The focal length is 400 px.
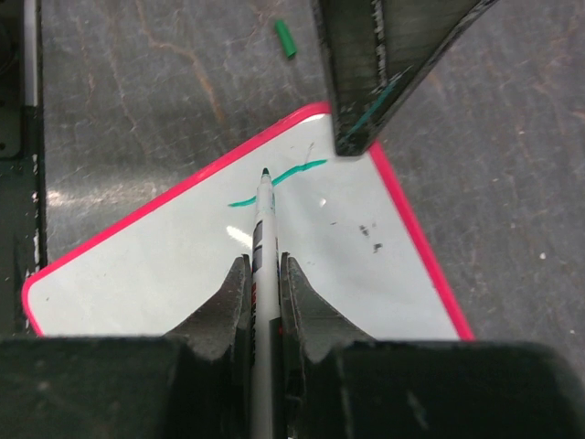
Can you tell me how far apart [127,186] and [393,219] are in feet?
0.904

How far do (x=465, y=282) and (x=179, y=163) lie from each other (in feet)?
1.132

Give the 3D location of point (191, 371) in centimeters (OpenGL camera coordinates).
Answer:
(-0.9, -1.3, -3.3)

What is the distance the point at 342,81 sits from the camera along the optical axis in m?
0.173

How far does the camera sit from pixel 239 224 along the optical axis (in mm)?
230

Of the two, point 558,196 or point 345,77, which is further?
point 558,196

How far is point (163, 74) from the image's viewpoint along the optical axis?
15.56 inches

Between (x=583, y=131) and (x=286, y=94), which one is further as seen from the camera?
(x=583, y=131)

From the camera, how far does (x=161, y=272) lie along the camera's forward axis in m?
0.256

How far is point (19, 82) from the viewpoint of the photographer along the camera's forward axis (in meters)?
0.345

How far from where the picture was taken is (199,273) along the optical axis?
24.8 centimetres

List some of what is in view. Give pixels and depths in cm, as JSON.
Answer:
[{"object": "small green cap", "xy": [284, 38], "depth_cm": 43.6}, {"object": "short green stroke", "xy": [294, 171], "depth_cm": 20.9}, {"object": "dark marbled table", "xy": [482, 183], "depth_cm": 48.9}, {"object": "whiteboard", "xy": [162, 265], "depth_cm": 25.5}, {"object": "marker", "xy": [263, 224], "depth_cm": 14.9}]

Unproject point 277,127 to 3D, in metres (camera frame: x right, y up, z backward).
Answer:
(-0.008, 0.047, -0.204)

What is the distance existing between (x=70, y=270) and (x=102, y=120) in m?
0.164

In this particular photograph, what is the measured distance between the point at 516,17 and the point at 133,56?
1.630 ft

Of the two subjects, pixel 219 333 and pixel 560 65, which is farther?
pixel 560 65

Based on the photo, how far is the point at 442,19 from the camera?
148mm

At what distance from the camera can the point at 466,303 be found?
1.508 feet
